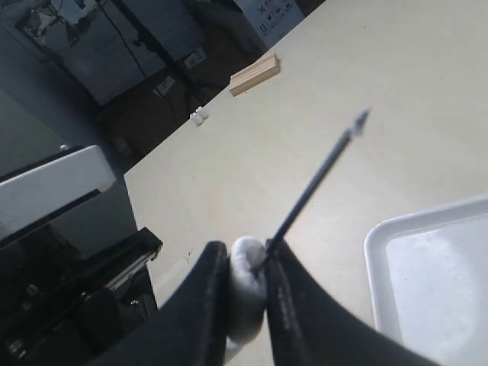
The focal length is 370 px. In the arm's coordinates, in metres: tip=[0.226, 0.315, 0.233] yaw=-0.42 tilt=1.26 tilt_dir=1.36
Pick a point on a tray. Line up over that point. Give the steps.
Tray: pixel (428, 257)
Where the gripper would land: (247, 272)
Error right in the picture ≈ 0.047 m
Error up in the picture ≈ 0.136 m
Picture right, in the arm's axes = (cos(yaw), sin(yaw)) = (cos(-0.42), sin(-0.42)) = (0.913, -0.408)
Picture up, in the arm's axes = (-sin(yaw), cos(yaw)) = (0.408, 0.913)
Move = error right × picture right + error up × picture up = 0.047 × (0.913, -0.408) + 0.136 × (0.408, 0.913) = (0.098, 0.105) m
New position = tip + move = (0.226, 0.315) + (0.098, 0.105) = (0.324, 0.420) m
Distance to move = √(0.098² + 0.105²) = 0.144 m
Lined up before the move (within 0.02 m)? 0.144 ≥ 0.02, so no
